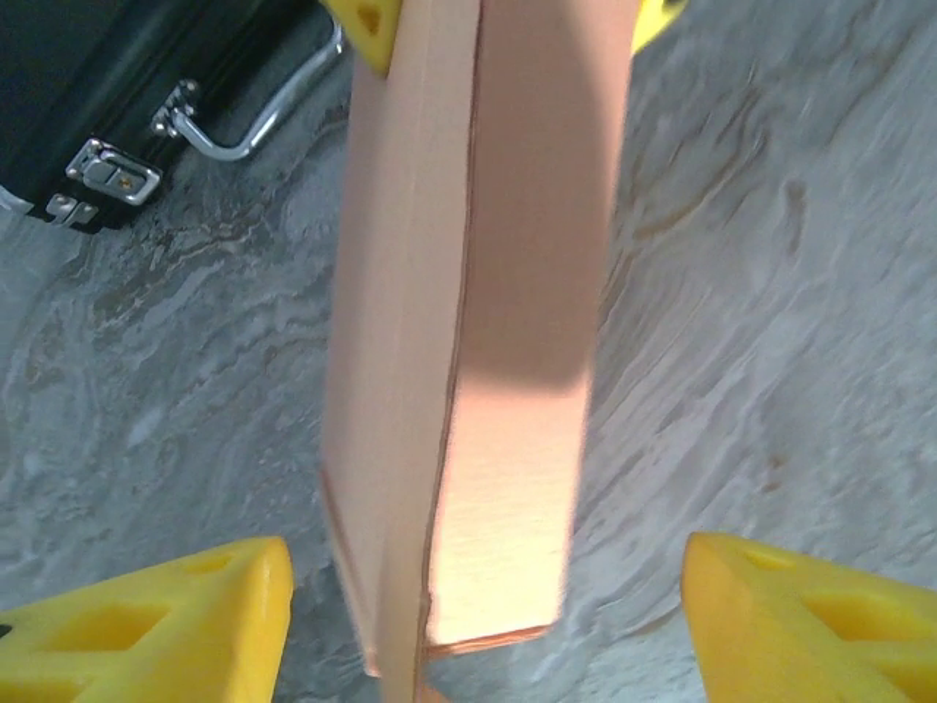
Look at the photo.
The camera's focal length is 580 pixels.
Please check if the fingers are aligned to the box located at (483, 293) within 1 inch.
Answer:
No.
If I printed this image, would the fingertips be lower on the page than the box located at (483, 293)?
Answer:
Yes.
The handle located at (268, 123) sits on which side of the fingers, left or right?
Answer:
Left.
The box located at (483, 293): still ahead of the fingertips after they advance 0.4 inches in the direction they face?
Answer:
Yes.
